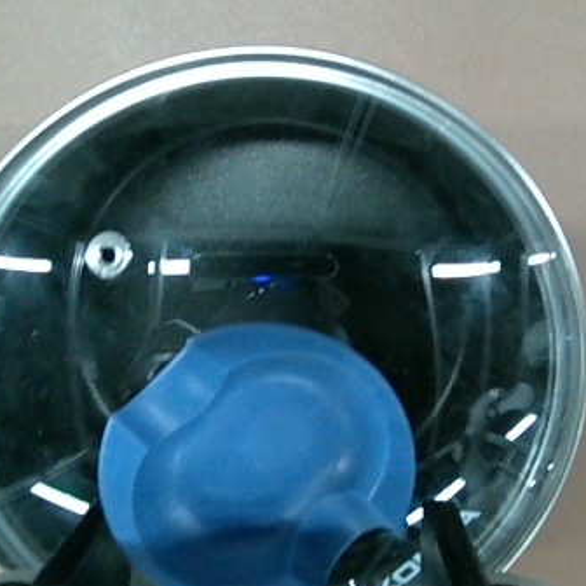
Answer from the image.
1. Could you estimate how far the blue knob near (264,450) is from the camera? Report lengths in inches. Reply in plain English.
The blue knob near (264,450) appears at a camera distance of 5.0 in.
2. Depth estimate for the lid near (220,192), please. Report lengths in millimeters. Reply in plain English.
Seen from the camera, the lid near (220,192) lies at a depth of 178 mm.
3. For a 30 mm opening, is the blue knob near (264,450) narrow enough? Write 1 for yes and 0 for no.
0
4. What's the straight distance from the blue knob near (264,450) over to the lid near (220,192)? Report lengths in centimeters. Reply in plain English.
A string stretched from the blue knob near (264,450) to the lid near (220,192) would measure 7.6 cm.
